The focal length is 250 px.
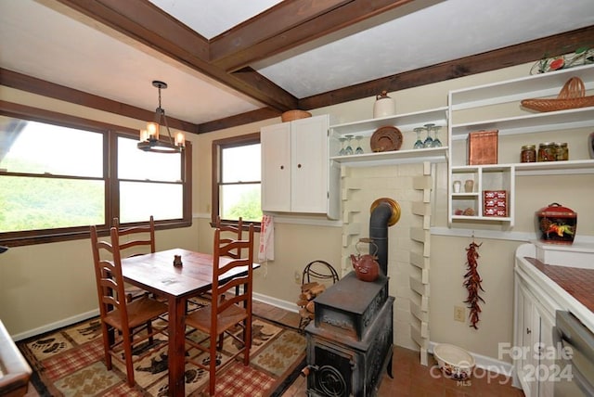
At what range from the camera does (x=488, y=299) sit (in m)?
2.00

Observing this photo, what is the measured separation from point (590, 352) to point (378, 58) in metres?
2.14

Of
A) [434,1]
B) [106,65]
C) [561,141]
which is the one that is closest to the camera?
[434,1]

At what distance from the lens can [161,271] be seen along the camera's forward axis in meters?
2.11

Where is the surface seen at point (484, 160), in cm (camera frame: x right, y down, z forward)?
(136, -27, 181)

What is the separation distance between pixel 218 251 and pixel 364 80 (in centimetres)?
210

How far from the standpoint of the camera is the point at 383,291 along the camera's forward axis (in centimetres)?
189

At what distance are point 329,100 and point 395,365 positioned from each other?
2.61 m

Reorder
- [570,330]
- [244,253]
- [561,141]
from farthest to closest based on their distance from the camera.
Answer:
[244,253]
[561,141]
[570,330]

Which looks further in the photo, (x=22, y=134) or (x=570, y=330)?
(x=22, y=134)

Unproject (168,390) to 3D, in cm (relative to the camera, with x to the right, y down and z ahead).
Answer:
(-92, 137, 177)

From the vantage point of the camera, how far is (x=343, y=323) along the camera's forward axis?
1.47m

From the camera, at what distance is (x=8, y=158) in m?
2.36

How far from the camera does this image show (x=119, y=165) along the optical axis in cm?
313

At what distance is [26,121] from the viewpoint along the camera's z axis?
245cm

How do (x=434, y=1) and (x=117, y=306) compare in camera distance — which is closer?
(x=434, y=1)

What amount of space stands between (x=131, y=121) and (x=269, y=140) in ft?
6.16

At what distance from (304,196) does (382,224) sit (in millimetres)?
843

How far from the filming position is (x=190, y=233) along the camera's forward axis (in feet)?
12.8

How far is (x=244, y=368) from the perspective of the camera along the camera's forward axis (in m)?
2.03

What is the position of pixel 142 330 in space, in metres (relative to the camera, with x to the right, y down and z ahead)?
(-1.52, 1.30, 2.44)

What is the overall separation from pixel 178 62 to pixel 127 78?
1033 millimetres
